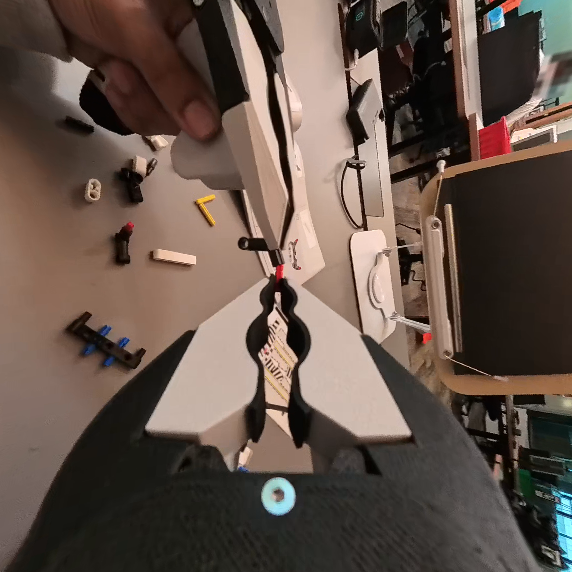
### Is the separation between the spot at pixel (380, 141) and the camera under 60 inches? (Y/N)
Y

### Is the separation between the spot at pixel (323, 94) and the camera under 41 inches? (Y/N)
Y

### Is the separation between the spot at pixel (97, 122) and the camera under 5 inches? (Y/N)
N

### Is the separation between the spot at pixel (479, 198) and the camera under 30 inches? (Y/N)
Y

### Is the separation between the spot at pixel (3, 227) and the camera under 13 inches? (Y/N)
Y

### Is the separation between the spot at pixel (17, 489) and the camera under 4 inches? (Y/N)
N

